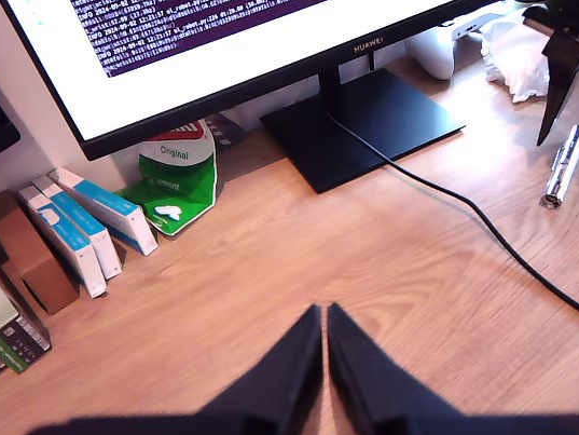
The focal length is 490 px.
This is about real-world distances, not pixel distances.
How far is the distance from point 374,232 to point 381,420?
0.38 meters

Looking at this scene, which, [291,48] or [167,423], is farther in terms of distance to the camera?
[291,48]

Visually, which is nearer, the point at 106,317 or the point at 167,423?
the point at 167,423

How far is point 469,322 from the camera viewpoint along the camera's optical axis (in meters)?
0.35

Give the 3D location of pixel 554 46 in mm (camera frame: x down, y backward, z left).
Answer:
(-132, -369, -204)

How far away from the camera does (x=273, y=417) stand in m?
0.08

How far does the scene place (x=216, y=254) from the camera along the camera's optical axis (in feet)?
1.53

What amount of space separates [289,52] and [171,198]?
0.654 feet

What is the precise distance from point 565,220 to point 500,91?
0.22m

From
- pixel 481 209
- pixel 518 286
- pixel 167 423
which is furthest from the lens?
pixel 481 209

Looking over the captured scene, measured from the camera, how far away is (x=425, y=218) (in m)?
0.44

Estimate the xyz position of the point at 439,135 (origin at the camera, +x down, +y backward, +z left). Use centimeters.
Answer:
(-8.9, -52.1, -16.2)

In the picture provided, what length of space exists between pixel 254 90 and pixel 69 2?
0.521ft

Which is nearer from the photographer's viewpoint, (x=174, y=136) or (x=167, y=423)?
(x=167, y=423)

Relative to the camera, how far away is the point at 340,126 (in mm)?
566

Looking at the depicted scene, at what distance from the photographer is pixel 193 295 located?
43.5 cm

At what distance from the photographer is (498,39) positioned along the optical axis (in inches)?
21.57

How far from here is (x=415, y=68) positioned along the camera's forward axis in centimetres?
65.1

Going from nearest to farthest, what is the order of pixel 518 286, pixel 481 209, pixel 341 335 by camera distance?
pixel 341 335 → pixel 518 286 → pixel 481 209

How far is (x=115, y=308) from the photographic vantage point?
443mm

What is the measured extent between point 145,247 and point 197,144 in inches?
4.72

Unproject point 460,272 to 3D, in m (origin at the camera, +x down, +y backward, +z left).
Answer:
(0.045, -0.389, -0.139)

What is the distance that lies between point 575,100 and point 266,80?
34.3cm
